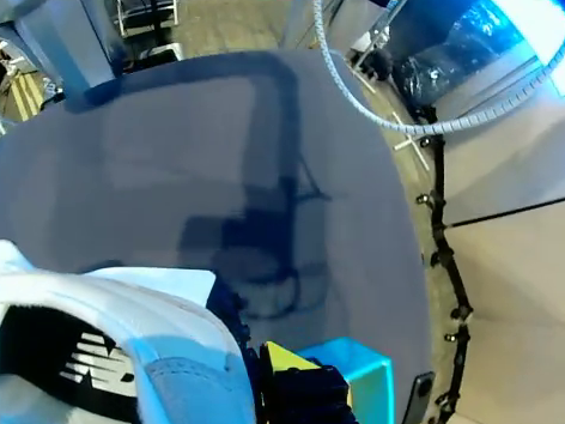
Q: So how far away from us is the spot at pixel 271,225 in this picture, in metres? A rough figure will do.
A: Around 0.43 m.
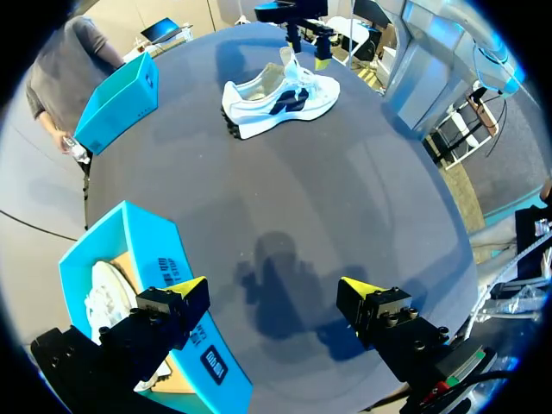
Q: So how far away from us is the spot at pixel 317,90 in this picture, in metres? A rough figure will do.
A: Around 0.33 m.
